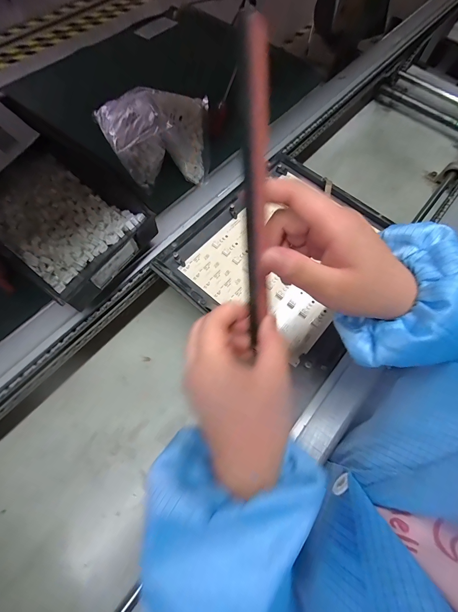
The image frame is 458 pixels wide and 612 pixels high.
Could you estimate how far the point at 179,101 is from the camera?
0.47 meters

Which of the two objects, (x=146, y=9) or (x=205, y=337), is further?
(x=146, y=9)

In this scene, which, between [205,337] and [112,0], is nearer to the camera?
[205,337]

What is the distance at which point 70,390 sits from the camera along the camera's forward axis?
0.42 m

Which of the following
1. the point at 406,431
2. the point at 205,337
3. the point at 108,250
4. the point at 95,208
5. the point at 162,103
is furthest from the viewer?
the point at 162,103

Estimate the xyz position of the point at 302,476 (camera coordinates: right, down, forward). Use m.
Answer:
(0.049, 0.111, 0.181)

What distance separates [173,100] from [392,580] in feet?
2.03

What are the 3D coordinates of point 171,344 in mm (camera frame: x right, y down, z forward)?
(-98, 64, 464)

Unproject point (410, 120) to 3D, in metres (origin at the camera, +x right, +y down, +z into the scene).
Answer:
(0.446, -0.457, 0.679)

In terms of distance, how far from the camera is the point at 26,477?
379 mm

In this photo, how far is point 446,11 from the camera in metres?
0.68

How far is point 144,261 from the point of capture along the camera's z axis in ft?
1.30

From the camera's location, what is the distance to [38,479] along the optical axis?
1.240 ft

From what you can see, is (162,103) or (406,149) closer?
(162,103)

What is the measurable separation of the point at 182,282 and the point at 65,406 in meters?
0.26

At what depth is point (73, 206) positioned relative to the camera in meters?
0.38

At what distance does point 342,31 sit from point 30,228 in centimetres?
84.1

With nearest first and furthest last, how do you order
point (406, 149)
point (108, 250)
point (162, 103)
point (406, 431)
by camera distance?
point (406, 431)
point (108, 250)
point (162, 103)
point (406, 149)

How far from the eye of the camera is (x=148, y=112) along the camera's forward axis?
40.3 centimetres

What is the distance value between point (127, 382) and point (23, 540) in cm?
22.6

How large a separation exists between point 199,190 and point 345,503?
0.43 meters

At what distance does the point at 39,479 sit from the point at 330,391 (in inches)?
16.05

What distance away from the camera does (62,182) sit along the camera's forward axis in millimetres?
380
